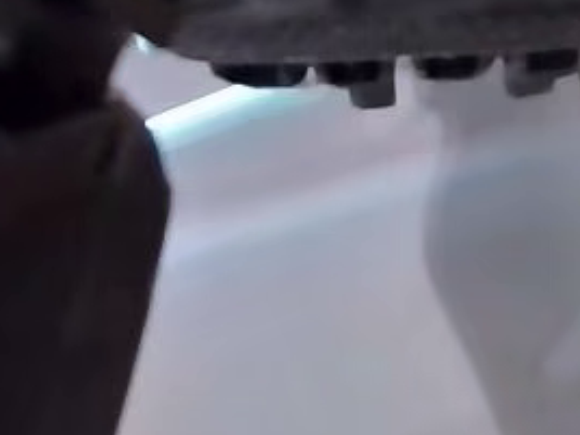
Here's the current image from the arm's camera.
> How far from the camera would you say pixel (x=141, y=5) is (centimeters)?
About 6.0 centimeters from the camera.
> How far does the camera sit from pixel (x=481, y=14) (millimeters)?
Roughly 64 millimeters.
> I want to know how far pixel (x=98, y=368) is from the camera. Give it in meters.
About 0.066 meters from the camera.
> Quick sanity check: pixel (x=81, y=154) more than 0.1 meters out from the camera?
nope
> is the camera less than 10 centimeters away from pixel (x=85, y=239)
yep
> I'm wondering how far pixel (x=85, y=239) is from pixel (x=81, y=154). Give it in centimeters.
It's about 0.8 centimeters.
